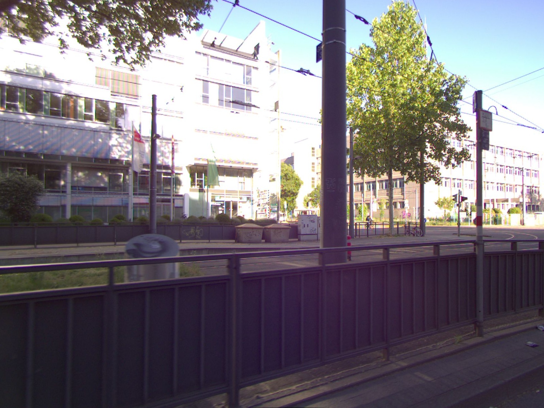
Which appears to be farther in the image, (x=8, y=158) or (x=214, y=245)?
(x=8, y=158)

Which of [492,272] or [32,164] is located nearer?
[492,272]

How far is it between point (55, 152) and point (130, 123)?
9243mm

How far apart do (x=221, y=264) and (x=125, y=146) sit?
1197 inches

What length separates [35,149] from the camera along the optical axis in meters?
32.6

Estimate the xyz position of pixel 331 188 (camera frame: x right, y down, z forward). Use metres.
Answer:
(0.65, -0.17, 3.61)

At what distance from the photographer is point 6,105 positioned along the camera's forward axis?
36.3 meters

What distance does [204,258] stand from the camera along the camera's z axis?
1141cm

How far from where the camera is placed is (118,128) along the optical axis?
35.9m

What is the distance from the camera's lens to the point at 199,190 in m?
41.6

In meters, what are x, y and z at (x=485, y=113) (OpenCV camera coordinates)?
(2.25, -0.92, 3.41)

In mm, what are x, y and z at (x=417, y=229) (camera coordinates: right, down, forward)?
(10729, 1832, 24075)

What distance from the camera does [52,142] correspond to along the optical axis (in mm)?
33195

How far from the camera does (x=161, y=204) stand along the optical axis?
39529 millimetres

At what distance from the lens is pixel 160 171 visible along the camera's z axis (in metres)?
39.6

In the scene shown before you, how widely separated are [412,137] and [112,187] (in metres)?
31.1

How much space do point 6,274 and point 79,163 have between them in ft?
101

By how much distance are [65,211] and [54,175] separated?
26.4 ft

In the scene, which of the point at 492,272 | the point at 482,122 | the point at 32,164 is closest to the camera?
the point at 482,122

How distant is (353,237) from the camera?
1982 cm

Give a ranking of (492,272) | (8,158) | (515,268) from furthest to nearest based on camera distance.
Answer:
(8,158) → (515,268) → (492,272)

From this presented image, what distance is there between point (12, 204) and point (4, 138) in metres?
9.41

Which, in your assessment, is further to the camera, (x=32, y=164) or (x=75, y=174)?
(x=32, y=164)
